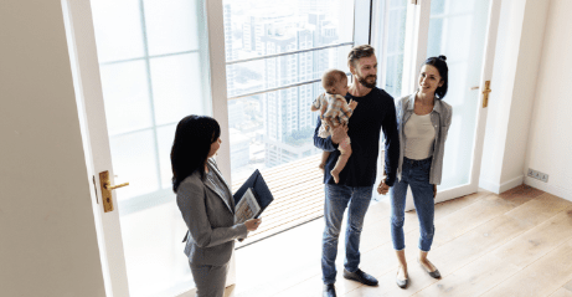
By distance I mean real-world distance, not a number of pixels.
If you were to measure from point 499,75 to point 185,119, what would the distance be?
3.10 m

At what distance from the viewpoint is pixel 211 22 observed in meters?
2.89

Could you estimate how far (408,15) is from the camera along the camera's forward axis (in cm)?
397

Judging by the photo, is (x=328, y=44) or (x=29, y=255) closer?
(x=29, y=255)

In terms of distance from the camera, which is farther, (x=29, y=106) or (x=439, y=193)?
(x=439, y=193)

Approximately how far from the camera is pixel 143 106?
284cm

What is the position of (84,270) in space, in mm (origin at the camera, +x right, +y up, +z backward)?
(-914, -555, -2655)

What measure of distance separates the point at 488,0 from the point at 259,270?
2.58 metres

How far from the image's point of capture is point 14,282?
2480mm

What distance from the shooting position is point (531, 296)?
338 cm

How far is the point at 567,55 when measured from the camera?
14.2 ft

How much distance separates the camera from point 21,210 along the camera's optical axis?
2.42 metres

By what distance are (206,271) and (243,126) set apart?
98.2 inches

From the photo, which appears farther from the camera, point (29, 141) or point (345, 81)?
point (345, 81)

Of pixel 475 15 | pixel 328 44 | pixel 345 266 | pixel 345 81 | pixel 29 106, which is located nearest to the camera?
pixel 29 106

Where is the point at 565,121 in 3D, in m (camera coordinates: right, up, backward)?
(2.26, 0.22, -4.46)

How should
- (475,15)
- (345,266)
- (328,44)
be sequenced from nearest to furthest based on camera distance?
(345,266), (475,15), (328,44)

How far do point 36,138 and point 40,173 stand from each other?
15 cm

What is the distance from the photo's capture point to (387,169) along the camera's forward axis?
3.23 meters

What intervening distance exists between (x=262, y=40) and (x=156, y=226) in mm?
2189

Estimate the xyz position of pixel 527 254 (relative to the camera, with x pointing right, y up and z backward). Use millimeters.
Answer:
(1674, -730, -3830)

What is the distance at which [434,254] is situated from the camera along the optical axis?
385 centimetres

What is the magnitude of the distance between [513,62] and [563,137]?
77 centimetres
